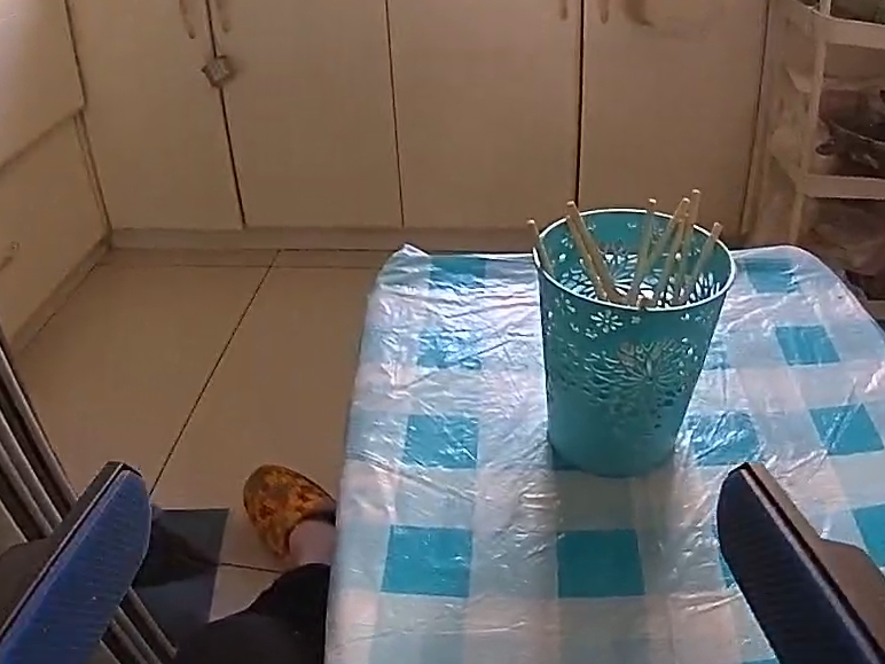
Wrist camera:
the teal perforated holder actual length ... 0.191 metres
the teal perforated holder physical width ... 0.114 metres
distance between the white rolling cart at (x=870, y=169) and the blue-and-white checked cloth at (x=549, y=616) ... 1.050 metres
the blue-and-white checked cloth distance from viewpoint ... 0.388 metres
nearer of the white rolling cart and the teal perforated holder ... the teal perforated holder
